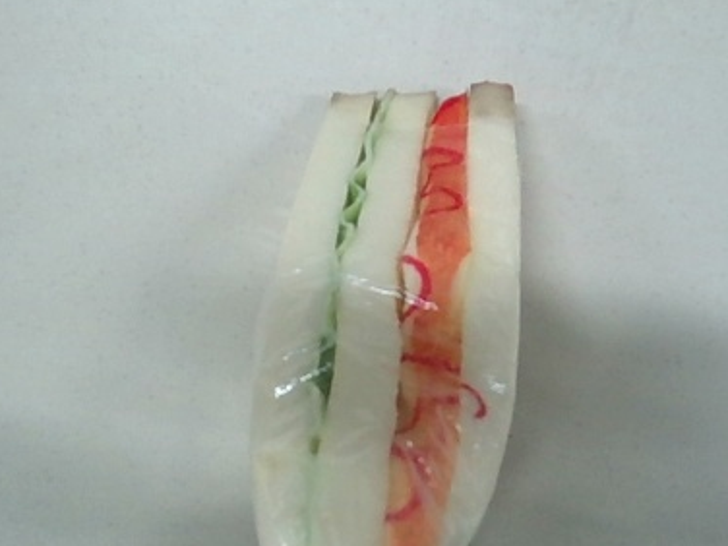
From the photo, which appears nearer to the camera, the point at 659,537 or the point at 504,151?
the point at 504,151

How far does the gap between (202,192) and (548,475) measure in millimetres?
126

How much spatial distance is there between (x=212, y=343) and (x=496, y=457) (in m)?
0.11

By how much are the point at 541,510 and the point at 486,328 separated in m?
0.10

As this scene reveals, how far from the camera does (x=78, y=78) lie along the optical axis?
8.23 inches

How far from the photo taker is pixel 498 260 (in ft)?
0.50

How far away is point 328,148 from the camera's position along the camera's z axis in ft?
0.58

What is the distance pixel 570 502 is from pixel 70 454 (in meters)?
0.15

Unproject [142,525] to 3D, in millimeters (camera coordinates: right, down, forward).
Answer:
(-67, 77, 228)

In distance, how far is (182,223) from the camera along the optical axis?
21.2 centimetres

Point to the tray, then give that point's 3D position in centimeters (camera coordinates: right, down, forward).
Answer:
(33, 241), at (-9.1, -0.8, 21.7)

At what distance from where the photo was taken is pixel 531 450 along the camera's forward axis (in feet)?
0.69

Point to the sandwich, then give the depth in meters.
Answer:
(392, 366), 0.138 meters

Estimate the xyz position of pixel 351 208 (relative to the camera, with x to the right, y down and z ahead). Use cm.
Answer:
(-0.2, -1.3, 16.2)

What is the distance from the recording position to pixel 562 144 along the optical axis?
19.8cm

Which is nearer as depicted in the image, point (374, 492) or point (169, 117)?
point (374, 492)

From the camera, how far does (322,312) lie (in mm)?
145

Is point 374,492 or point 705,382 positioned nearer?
point 374,492

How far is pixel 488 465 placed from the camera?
0.13 m
